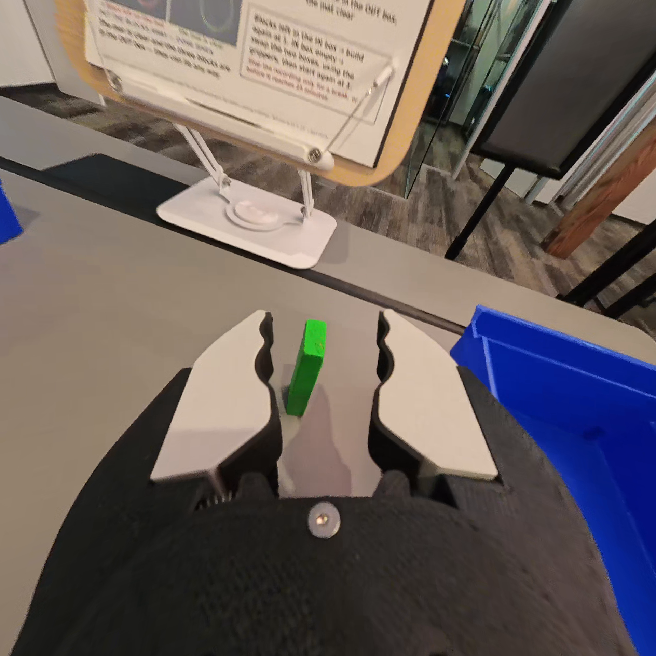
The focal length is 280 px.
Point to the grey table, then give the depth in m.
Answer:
(106, 301), 0.264 m

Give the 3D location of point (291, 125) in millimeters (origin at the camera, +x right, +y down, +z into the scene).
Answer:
(-33, -184, 251)

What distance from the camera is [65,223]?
318mm

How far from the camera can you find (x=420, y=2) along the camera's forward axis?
0.21 meters

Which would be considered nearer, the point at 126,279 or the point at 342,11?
the point at 342,11

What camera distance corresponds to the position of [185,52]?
24.2 cm

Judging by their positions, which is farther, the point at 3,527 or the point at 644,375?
the point at 644,375

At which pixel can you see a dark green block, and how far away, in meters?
[307,367], 0.179 meters

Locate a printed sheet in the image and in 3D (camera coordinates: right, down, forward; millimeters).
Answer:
(248,71), at (-69, -224, 240)

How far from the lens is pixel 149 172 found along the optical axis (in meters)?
0.43

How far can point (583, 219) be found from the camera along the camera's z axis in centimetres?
218.0

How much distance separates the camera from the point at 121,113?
7.808ft

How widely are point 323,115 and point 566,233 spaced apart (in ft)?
9.55

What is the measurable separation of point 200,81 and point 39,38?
3527 millimetres

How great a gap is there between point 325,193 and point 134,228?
2136 millimetres

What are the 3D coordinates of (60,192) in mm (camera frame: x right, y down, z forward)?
(-342, -172, 351)

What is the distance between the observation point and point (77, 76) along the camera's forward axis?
228.8 centimetres

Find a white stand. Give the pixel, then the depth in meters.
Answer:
[248,227], 0.384 meters

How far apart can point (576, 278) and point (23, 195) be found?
121.63 inches

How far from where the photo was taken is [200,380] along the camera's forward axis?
8.7 centimetres

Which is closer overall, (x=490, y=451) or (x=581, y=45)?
(x=490, y=451)
